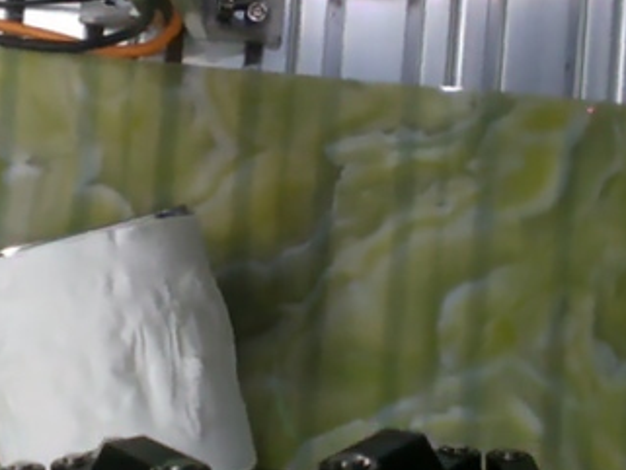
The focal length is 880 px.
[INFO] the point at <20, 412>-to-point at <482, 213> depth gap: 11.8 cm.
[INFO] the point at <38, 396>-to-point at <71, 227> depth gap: 11.4 cm.
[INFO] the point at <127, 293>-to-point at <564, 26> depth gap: 11.8 cm.
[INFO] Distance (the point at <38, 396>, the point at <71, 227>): 13.1 cm.
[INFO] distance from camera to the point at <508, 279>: 43.9 cm.
